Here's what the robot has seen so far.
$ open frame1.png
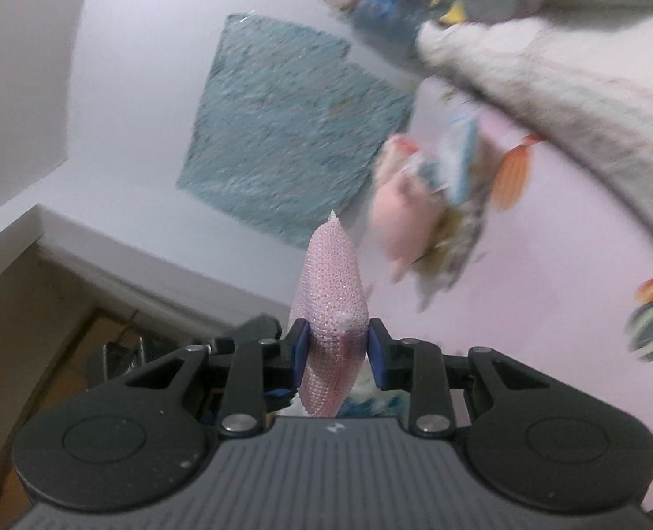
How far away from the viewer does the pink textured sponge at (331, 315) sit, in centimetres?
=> I'd estimate 13.2 cm.
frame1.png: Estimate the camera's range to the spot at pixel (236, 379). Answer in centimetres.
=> I'd estimate 7.6 cm.
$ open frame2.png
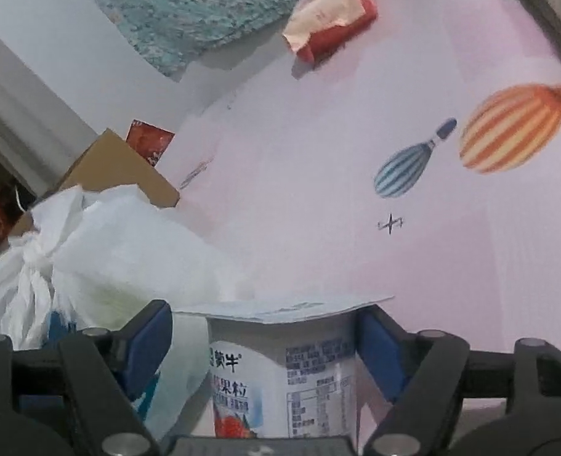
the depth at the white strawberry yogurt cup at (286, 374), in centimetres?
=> Depth: 12.7 cm.
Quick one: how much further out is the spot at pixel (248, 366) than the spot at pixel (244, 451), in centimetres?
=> Estimated 6.6 cm.
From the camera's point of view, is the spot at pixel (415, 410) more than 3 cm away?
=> yep
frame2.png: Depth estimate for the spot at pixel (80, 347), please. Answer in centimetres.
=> It's about 8.6 cm away.
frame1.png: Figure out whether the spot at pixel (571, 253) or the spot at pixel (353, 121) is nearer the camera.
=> The closer one is the spot at pixel (571, 253).
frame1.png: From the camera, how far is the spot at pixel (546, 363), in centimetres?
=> I'd estimate 18.6 cm.
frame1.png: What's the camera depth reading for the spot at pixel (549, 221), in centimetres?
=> Approximately 22.4 cm.
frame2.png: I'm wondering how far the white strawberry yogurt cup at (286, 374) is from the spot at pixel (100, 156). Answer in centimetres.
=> About 43.4 cm apart.
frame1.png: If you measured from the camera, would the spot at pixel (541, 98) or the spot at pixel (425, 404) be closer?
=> the spot at pixel (425, 404)
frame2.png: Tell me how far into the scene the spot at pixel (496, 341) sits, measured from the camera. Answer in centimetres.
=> The depth is 15.9 cm.
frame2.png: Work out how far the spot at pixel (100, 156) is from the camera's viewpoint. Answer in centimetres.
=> I'd estimate 48.9 cm.
